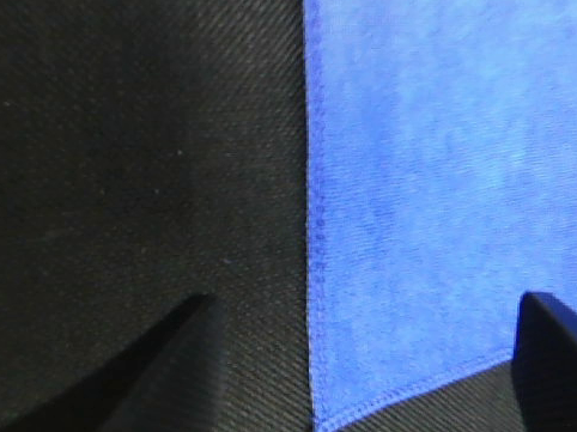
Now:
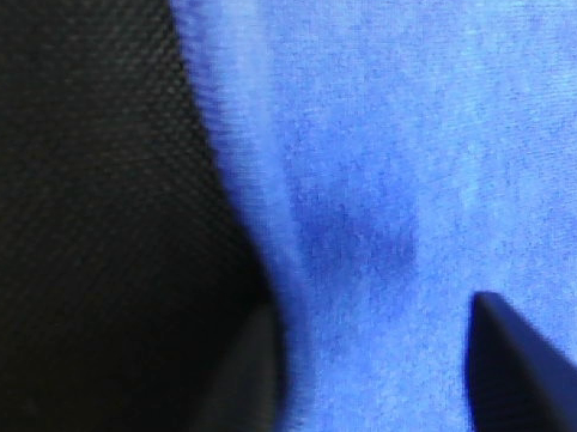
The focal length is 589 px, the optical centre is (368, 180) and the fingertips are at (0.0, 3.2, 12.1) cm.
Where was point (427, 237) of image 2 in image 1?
[483, 187]
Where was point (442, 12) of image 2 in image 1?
[494, 24]
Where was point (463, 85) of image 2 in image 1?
[511, 76]
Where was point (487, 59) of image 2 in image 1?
[530, 58]
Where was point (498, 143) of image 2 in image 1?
[540, 121]
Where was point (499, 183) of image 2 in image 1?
[541, 153]
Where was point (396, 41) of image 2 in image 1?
[459, 44]
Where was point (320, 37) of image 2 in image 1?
[404, 41]
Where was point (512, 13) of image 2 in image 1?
[550, 25]
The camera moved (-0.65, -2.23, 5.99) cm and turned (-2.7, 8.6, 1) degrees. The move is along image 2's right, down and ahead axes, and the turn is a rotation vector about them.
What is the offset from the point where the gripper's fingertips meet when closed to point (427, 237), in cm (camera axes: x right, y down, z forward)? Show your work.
Match in image 1: (483, 187)
Lens distortion: small
Corrected for the turn = (483, 187) rotated by (2.7, -8.6, -1) degrees = (393, 158)
Disparity in y = 158 − 237 = -79 px
Pixels from centre = 158 − 180 = -22 px
Depth = (focal length × move down − pixels from centre × move ahead) / disparity = (589 × (-2.23) − (-22) × 5.99) / (-79) = (-1313.47 − (-131.78)) / (-79) = -1181.69 / (-79) = 15.0 cm
Right of the camera = (x − centre x) × depth / focal length = (427 − 368) × 15.0 / 589 = 1.5 cm
Down from the camera = (y − centre y) × depth / focal length = (237 − 180) × 15.0 / 589 = 1.5 cm
From the fingertips = (right, down, depth) − fingertips = (1.5, 1.5, 15.0) − (0.0, 3.2, 12.1) = (1.5, -1.7, 2.9) cm
Between the fingers? no
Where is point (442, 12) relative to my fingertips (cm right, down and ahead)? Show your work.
Match in image 1: (494, 24)
Lens distortion: small
Corrected for the turn = (494, 24) rotated by (2.7, -8.6, -1) degrees = (402, -4)
Disparity in x = 402 − 442 = -40 px
Pixels from centre = 402 − 368 = 34 px
Depth = (focal length × move right − pixels from centre × move ahead) / disparity = (589 × (-0.65) − 34 × 5.99) / (-40) = (-382.85 − 203.66) / (-40) = -586.51 / (-40) = 14.7 cm
Right of the camera = (x − centre x) × depth / focal length = (442 − 368) × 14.7 / 589 = 1.8 cm
Down from the camera = (y − centre y) × depth / focal length = (12 − 180) × 14.7 / 589 = -4.2 cm
From the fingertips = (right, down, depth) − fingertips = (1.8, -4.2, 14.7) − (0.0, 3.2, 12.1) = (1.8, -7.4, 2.6) cm
Between the fingers? no
